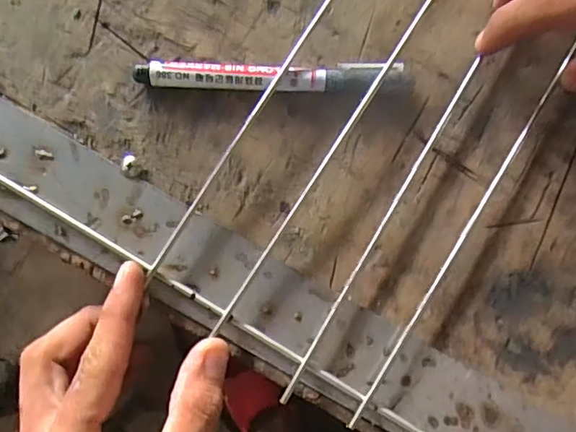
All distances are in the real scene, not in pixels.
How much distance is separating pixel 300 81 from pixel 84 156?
0.111 meters

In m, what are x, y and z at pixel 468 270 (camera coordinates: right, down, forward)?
(0.090, 0.027, 0.269)

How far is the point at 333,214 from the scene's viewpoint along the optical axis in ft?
0.882

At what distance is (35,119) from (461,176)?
0.212m

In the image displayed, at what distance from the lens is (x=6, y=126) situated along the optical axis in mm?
262

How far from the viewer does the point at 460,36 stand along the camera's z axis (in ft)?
0.912

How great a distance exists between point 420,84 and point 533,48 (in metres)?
0.061

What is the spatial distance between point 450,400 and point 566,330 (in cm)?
6.9

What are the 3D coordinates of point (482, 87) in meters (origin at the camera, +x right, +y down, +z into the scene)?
(0.099, -0.065, 0.275)

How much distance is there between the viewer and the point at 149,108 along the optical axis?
0.267m

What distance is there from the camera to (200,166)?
268 millimetres

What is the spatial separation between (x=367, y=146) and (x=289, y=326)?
9.7 centimetres

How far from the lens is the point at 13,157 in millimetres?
261

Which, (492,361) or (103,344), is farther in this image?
(492,361)

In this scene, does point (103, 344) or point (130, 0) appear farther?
point (130, 0)

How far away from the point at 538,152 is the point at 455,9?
84mm

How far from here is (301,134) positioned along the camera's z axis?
27.1 centimetres

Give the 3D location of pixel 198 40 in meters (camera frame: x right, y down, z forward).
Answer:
(-0.045, -0.088, 0.271)

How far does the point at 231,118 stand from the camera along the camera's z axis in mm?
268

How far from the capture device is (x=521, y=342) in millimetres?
268
